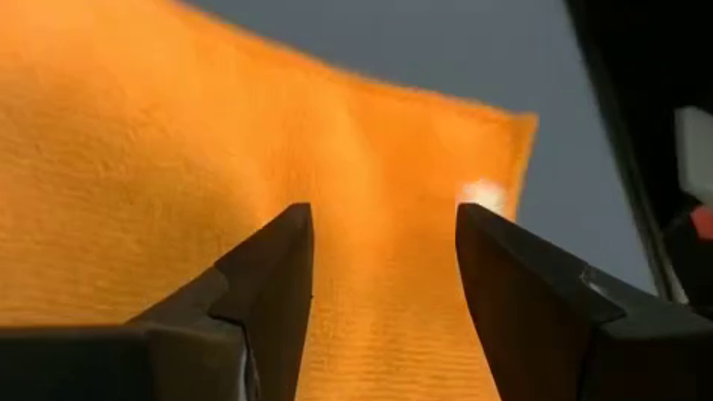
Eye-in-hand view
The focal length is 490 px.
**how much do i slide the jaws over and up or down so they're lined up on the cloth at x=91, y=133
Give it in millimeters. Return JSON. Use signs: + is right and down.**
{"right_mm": -66, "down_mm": -20}

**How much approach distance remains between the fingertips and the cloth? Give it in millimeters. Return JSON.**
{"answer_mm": 6}

